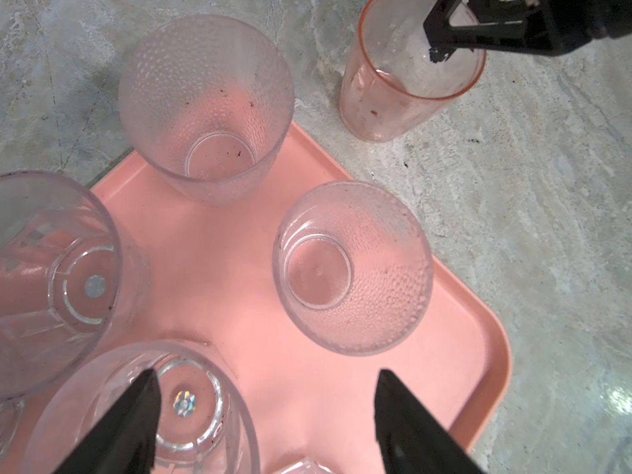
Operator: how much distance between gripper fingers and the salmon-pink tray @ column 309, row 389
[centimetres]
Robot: Roughly 13.9 cm.
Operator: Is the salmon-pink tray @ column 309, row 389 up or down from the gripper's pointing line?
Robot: Down.
